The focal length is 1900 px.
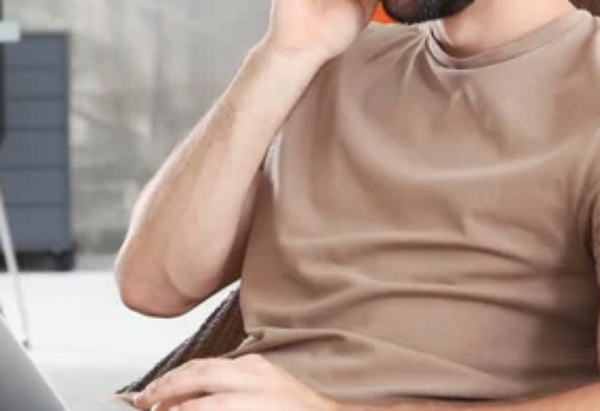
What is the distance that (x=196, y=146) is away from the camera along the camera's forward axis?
1.77 meters

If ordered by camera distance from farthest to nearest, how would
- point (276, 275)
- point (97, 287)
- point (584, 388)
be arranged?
point (97, 287), point (276, 275), point (584, 388)

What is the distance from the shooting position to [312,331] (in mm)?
1603

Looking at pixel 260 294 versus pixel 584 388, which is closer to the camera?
pixel 584 388

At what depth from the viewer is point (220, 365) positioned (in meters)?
1.47

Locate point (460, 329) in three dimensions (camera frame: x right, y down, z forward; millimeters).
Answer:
(130, 101, 1556)

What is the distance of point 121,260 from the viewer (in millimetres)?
1808

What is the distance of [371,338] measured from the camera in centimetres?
157

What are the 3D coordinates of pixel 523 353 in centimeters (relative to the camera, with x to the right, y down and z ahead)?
(18, 12, 156)

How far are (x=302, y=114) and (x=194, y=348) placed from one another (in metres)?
0.30

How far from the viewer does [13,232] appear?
19.4 feet

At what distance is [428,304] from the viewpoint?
1.57 metres

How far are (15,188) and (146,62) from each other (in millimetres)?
717

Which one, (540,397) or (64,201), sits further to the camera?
(64,201)

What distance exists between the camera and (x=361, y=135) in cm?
168

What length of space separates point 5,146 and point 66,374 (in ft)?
6.27

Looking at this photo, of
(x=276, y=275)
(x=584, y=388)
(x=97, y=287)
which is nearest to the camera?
(x=584, y=388)

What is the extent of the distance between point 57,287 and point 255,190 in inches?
151

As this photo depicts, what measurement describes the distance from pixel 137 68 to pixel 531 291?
193 inches

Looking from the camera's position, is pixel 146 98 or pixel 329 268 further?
pixel 146 98

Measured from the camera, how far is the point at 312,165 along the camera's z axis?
173cm

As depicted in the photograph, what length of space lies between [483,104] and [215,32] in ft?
15.7

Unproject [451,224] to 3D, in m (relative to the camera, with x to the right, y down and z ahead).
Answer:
(0.13, 0.02, 1.58)
